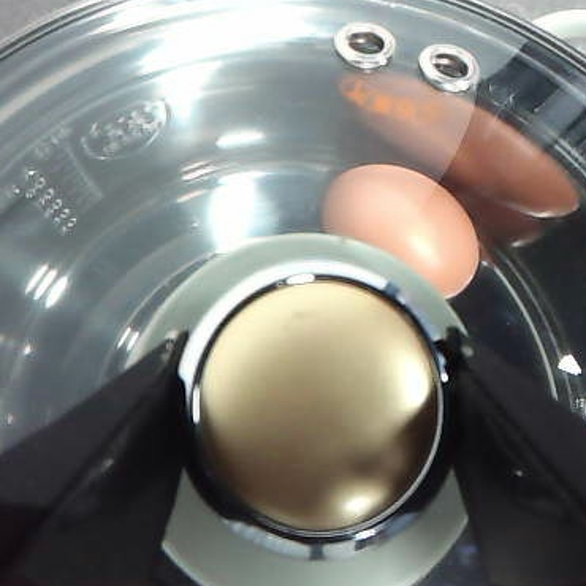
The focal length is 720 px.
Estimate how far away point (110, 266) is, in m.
0.210
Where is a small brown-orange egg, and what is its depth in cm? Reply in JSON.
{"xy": [387, 206], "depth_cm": 20.9}
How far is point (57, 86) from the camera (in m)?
0.194
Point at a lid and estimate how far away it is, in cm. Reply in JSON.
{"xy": [194, 116], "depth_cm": 20.6}
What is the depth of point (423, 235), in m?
0.208
